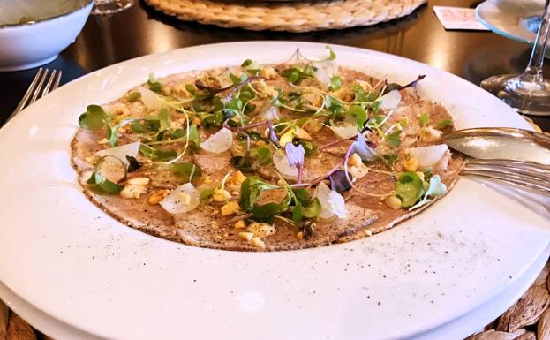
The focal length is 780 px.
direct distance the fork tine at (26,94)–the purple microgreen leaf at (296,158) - 0.19 meters
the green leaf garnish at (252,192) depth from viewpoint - 0.37 meters
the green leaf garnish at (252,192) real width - 0.01 meters
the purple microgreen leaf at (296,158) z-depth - 0.39 meters
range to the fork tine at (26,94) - 0.48 meters
